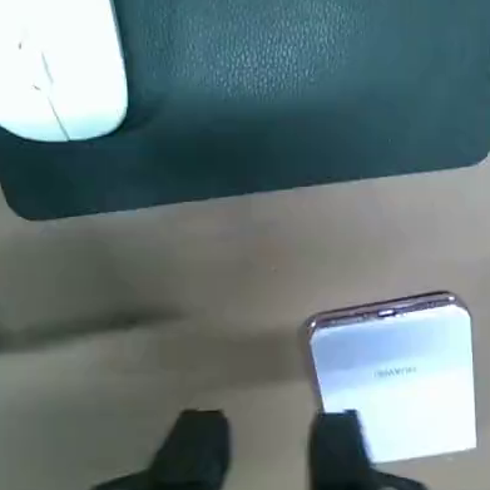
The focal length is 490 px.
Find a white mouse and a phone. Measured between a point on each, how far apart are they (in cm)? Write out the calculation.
White mouse: at (34, 41), depth ~ 16.2 cm
Phone: at (390, 361), depth ~ 22.9 cm
Offset in the image plane ~ 17.7 cm
Depth offset = 22.9 - 16.2 = 6.7 cm
Distance = sqrt(offset in the image plane**2 + depth offset**2) = sqrt(17.7**2 + 6.7**2) = 18.9 cm
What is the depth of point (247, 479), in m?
0.27
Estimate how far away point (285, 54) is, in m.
0.19
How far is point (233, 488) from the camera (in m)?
0.27
